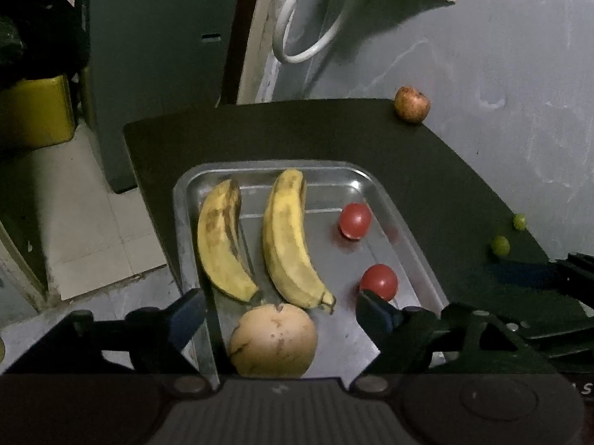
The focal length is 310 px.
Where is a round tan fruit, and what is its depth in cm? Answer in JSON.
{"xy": [274, 339], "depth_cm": 15.2}
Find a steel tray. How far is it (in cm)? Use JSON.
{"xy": [345, 350], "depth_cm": 20.6}
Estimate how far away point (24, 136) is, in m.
1.074
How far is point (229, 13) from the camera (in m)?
0.860
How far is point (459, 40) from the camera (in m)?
0.387
